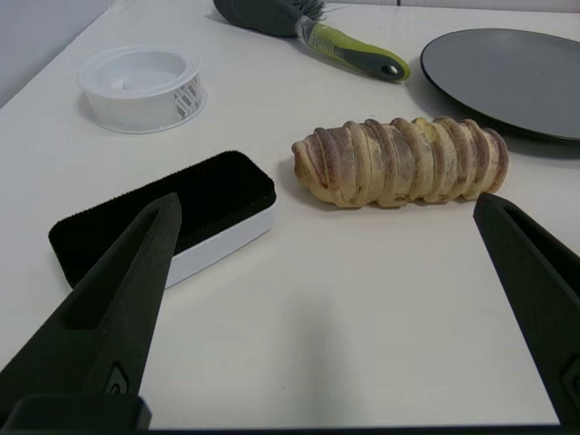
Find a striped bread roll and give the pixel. x=401, y=161
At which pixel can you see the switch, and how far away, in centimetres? can't see any switch
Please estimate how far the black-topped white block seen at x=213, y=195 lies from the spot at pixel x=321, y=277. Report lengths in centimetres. 7.9cm
